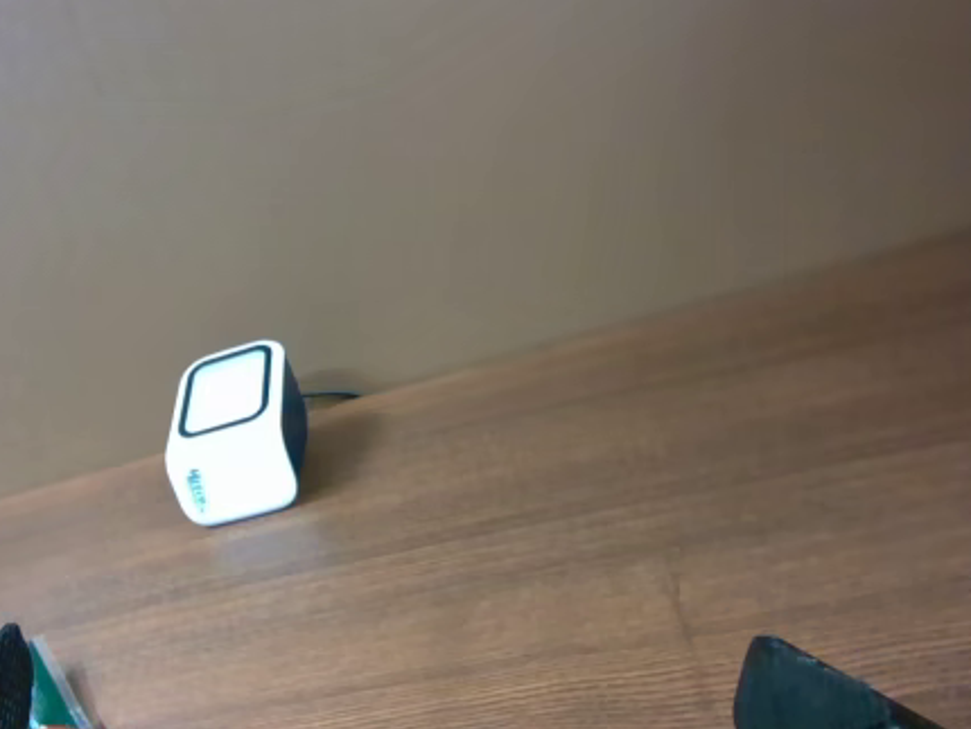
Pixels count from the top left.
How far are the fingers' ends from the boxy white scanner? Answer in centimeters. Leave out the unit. 42.5
